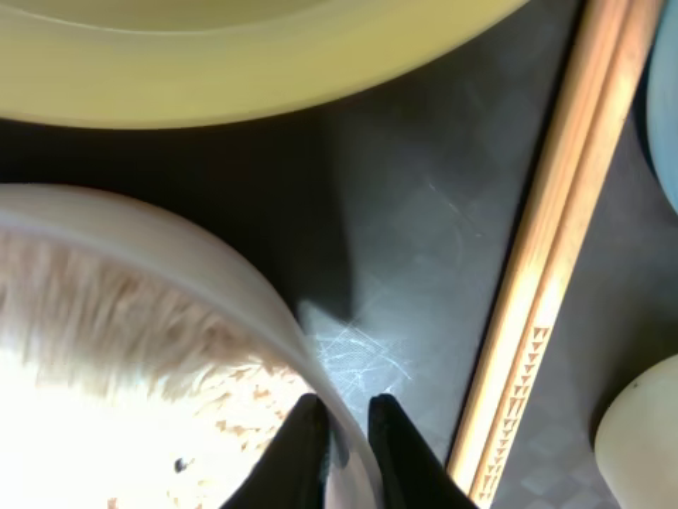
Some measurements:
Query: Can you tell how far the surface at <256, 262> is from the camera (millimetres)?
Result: around 99 millimetres
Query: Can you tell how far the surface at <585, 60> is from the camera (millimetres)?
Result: around 89 millimetres
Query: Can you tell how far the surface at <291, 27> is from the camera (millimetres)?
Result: around 76 millimetres
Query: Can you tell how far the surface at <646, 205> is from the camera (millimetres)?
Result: around 110 millimetres
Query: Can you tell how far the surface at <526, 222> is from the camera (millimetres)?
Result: around 104 millimetres
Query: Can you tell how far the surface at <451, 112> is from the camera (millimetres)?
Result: around 92 millimetres
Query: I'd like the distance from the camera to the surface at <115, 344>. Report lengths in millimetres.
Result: around 95 millimetres
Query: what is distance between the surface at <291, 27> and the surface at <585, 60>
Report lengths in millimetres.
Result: around 58 millimetres
